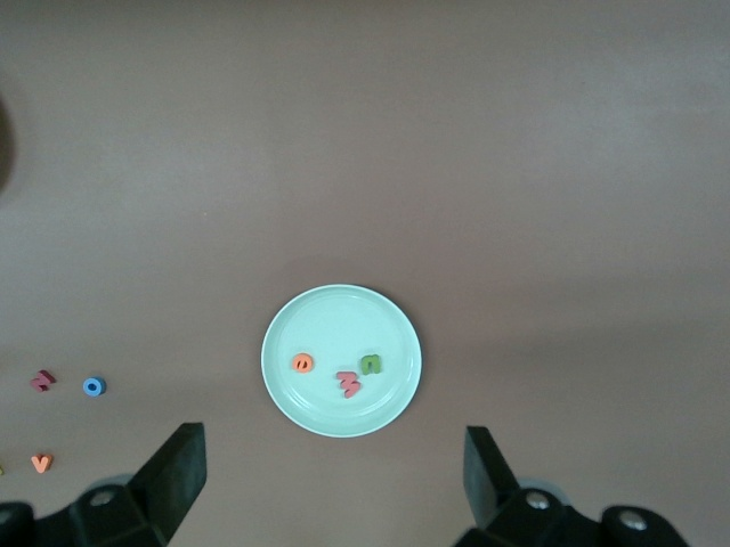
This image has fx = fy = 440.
Q1. What's the distance to the green plate at pixel [331, 416] from the camera position in centimetres? Roughly is fine. Spell it out.
A1. Fifty-seven centimetres

Q2. What distance is pixel [91, 166] from the camera at in centimetres? Roughly is fine. Spell it out.
A2. Fifty-five centimetres

Q3. Guess how far pixel [655, 71] is from the lens. Use centimetres. Roughly is fine. Spell it out.
A3. Fifty-one centimetres

Q4. Pixel [641, 24] is how far from the camera in centimetres? Roughly is fine. Spell it out.
A4. Fifty centimetres

